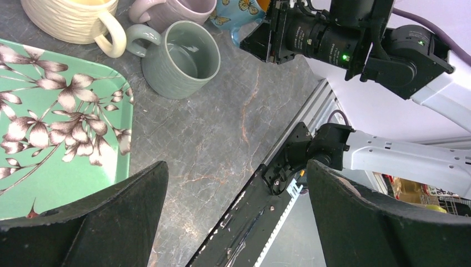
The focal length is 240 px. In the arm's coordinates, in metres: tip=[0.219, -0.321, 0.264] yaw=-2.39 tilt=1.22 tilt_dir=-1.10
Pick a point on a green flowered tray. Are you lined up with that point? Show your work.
Green flowered tray: at (66, 95)
Where the gripper would land if lowered vertically: (132, 180)
Offset right in the picture ≈ -0.093 m
Offset up in the picture ≈ 0.104 m
Picture right, in the arm's axes = (cos(yaw), sin(yaw)) = (cos(-2.39), sin(-2.39)) = (-0.731, -0.683)
Picture up, in the arm's axes = (-sin(yaw), cos(yaw)) = (0.683, -0.731)
Move = offset right · picture right + offset up · picture up = -0.093 · (-0.731, -0.683) + 0.104 · (0.683, -0.731) = (0.139, -0.013) m
Goal = tip + move = (0.219, -0.321) + (0.139, -0.013) = (0.358, -0.334) m
Distance to move = √(0.139² + (-0.013)²) = 0.140 m
Lined up (within 0.02 m)? 0.140 ≥ 0.02, so no
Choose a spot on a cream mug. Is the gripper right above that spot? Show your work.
Cream mug: at (77, 20)
Where the gripper would land if lowered vertically: (132, 180)
Offset right in the picture ≈ -0.094 m
Offset up in the picture ≈ 0.179 m
Picture right, in the arm's axes = (cos(yaw), sin(yaw)) = (cos(-2.39), sin(-2.39)) = (-0.731, -0.683)
Picture up, in the arm's axes = (-sin(yaw), cos(yaw)) = (0.683, -0.731)
Move = offset right · picture right + offset up · picture up = -0.094 · (-0.731, -0.683) + 0.179 · (0.683, -0.731) = (0.191, -0.067) m
Goal = tip + move = (0.219, -0.321) + (0.191, -0.067) = (0.410, -0.388) m
Distance to move = √(0.191² + (-0.067)²) = 0.202 m
Lined up (within 0.02 m)? 0.202 ≥ 0.02, so no
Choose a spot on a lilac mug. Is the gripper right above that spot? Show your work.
Lilac mug: at (158, 12)
Where the gripper would land if lowered vertically: (132, 180)
Offset right in the picture ≈ 0.001 m
Offset up in the picture ≈ 0.248 m
Picture right, in the arm's axes = (cos(yaw), sin(yaw)) = (cos(-2.39), sin(-2.39)) = (-0.731, -0.683)
Picture up, in the arm's axes = (-sin(yaw), cos(yaw)) = (0.683, -0.731)
Move = offset right · picture right + offset up · picture up = 0.001 · (-0.731, -0.683) + 0.248 · (0.683, -0.731) = (0.169, -0.182) m
Goal = tip + move = (0.219, -0.321) + (0.169, -0.182) = (0.388, -0.503) m
Distance to move = √(0.169² + (-0.182)²) = 0.248 m
Lined up (within 0.02 m)? 0.248 ≥ 0.02, so no
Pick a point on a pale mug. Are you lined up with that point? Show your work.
Pale mug: at (177, 69)
Where the gripper would land if lowered vertically: (132, 180)
Offset right in the picture ≈ 0.025 m
Offset up in the picture ≈ 0.145 m
Picture right, in the arm's axes = (cos(yaw), sin(yaw)) = (cos(-2.39), sin(-2.39)) = (-0.731, -0.683)
Picture up, in the arm's axes = (-sin(yaw), cos(yaw)) = (0.683, -0.731)
Move = offset right · picture right + offset up · picture up = 0.025 · (-0.731, -0.683) + 0.145 · (0.683, -0.731) = (0.081, -0.123) m
Goal = tip + move = (0.219, -0.321) + (0.081, -0.123) = (0.300, -0.444) m
Distance to move = √(0.081² + (-0.123)²) = 0.147 m
Lined up (within 0.02 m)? 0.147 ≥ 0.02, so no
